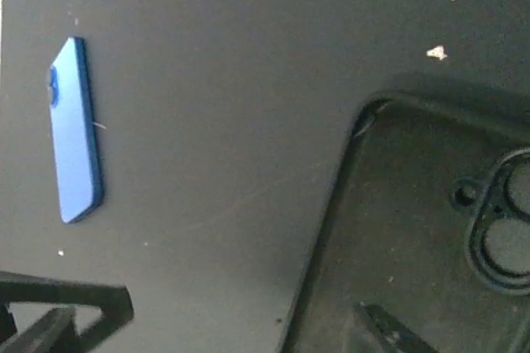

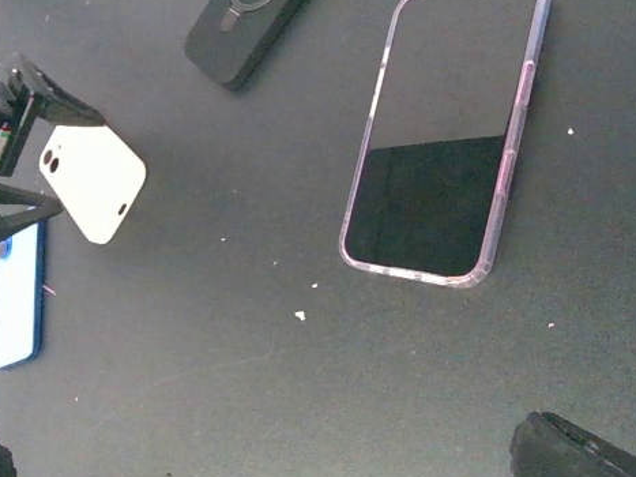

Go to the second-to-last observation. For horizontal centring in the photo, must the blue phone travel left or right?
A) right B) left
A
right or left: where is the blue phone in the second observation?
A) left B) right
A
